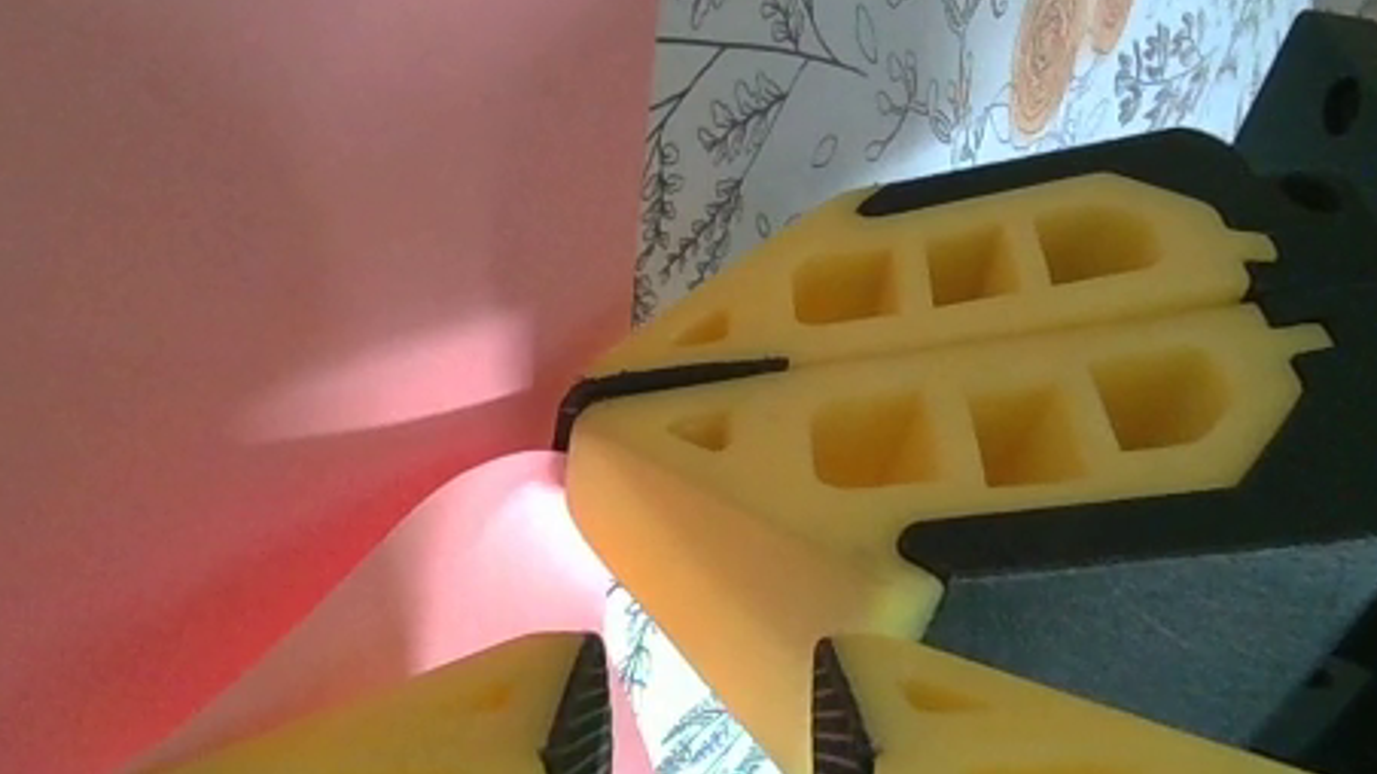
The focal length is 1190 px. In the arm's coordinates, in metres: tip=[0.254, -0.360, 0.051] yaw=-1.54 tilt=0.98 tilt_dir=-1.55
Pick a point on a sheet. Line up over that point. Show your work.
Sheet: pixel (162, 129)
Spot straight below the gripper: (419, 539)
Offset right in the image ≈ -0.015 m
Offset up in the image ≈ 0.044 m
Image right, in the arm's axes = (cos(yaw), sin(yaw)) = (cos(-1.54), sin(-1.54)) = (0.031, -1.000)
Image up, in the arm's axes = (-sin(yaw), cos(yaw)) = (1.000, 0.031)
Move = offset right × image right + offset up × image up = -0.015 × (0.031, -1.000) + 0.044 × (1.000, 0.031) = (0.044, 0.016) m
New position = tip + move = (0.254, -0.360) + (0.044, 0.016) = (0.298, -0.344) m
Length of the move = √(0.044² + 0.016²) = 0.047 m
Lined up to begin with (within 0.02 m)? 0.047 ≥ 0.02, so no
